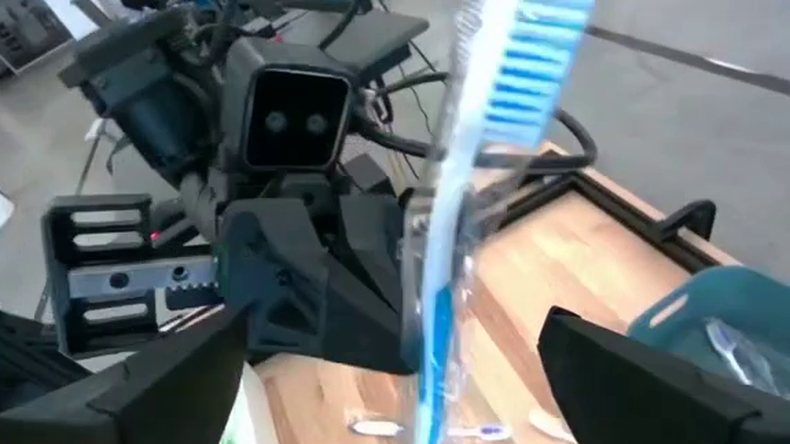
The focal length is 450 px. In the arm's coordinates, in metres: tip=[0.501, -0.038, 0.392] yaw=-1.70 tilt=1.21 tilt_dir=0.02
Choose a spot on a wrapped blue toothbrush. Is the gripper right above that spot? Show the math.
Wrapped blue toothbrush: at (452, 260)
Going straight down, the gripper lands at: (401, 335)
Error right in the image ≈ 0.018 m
Error up in the image ≈ -0.001 m
Image right, in the arm's axes = (cos(yaw), sin(yaw)) = (cos(-1.70), sin(-1.70)) = (-0.129, -0.992)
Image up, in the arm's axes = (-sin(yaw), cos(yaw)) = (0.992, -0.129)
Move = error right * image right + error up * image up = 0.018 * (-0.129, -0.992) + (-0.001) * (0.992, -0.129) = (-0.003, -0.018) m
New position = tip + move = (0.501, -0.038) + (-0.003, -0.018) = (0.498, -0.056) m
Distance to move = sqrt((-0.003)^2 + (-0.018)^2) = 0.018 m
Lined up (within 0.02 m)? 0.018 < 0.02, so yes
